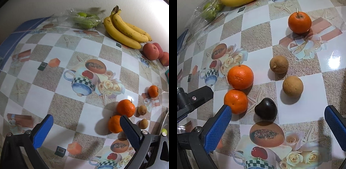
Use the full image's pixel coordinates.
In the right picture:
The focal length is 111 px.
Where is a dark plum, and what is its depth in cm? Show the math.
Pixel: (265, 109)
Opposite edges: (259, 102), (275, 118)
Span in pixels = sqrt((275 - 259)^2 + (118 - 102)^2) = 23 px
Physical span: about 2.8 cm
Distance = focal length * physical span / span in pixels = 111 * 2.8 / 23 = 13.5 cm
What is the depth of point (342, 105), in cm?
11.7
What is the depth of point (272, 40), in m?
0.18
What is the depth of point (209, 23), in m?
0.30
